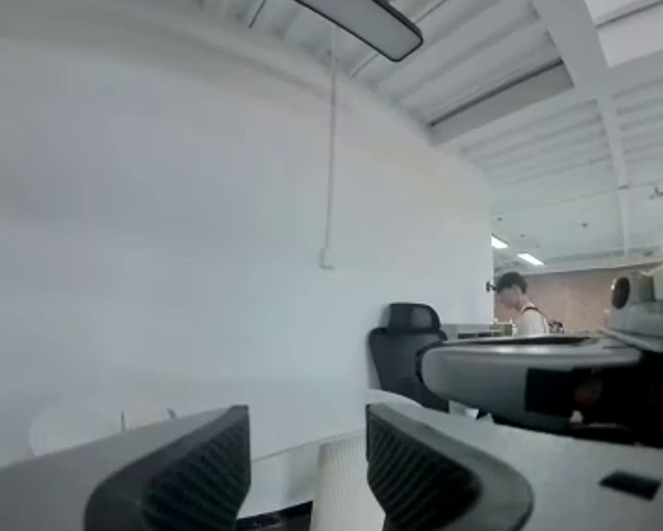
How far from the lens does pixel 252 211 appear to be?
1197 mm

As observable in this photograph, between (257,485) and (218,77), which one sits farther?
(218,77)

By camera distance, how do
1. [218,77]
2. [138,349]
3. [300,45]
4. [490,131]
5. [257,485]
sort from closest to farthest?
[138,349]
[257,485]
[218,77]
[300,45]
[490,131]

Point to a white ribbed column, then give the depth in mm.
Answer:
[343,517], 794 mm

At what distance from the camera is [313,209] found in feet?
4.575

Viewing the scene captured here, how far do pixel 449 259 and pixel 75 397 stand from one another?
7.702 feet

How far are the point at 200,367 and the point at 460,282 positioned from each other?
6.518 ft

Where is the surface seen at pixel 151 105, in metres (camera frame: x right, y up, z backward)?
(-0.754, 0.695, -0.966)

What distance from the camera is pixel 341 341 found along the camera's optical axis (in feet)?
4.570

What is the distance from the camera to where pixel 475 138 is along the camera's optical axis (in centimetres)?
232.4

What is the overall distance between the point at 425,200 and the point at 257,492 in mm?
2060

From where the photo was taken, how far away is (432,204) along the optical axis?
2.067 m

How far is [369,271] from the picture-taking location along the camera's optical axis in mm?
1571

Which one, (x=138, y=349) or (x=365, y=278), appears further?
(x=365, y=278)

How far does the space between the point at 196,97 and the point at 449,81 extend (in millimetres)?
1674

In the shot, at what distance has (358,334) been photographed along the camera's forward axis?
57.73 inches

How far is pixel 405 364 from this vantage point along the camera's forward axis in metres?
1.473

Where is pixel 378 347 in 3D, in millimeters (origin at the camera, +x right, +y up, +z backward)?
(257, -437, -1456)
